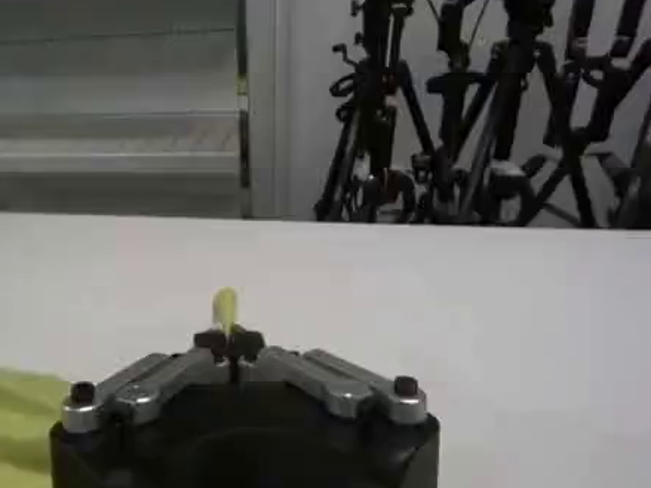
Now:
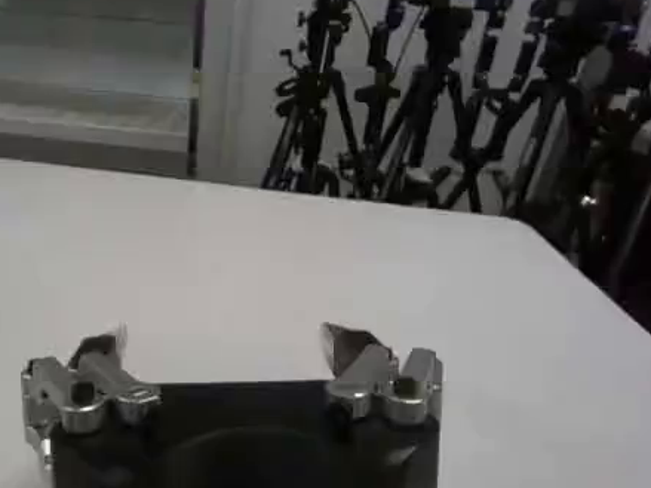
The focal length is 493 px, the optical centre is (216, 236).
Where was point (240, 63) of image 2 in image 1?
[287, 65]
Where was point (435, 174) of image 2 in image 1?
[527, 165]
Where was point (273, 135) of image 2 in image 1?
[332, 142]
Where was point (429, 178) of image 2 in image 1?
[520, 171]
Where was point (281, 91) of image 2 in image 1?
[336, 90]
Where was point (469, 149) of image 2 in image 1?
[568, 130]
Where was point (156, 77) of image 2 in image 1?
[197, 92]
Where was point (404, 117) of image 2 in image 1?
[483, 106]
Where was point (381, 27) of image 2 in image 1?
[452, 3]
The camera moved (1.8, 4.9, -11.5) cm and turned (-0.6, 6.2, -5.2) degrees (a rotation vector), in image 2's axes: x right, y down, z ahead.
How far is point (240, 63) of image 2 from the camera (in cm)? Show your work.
Match in image 1: (287, 65)
Lens distortion: small
Corrected for the turn = (287, 65) rotated by (0.6, -6.2, 5.2) degrees = (249, 66)
Shift in x = 249 - 240 = 9 px, too small to triangulate
Estimated depth: about 145.4 cm
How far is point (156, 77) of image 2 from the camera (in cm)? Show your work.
Match in image 1: (197, 92)
Lens distortion: small
Corrected for the turn = (197, 92) rotated by (0.6, -6.2, 5.2) degrees = (157, 82)
Shift in y = 82 - 77 = 5 px, too small to triangulate
Estimated depth: about 139.4 cm
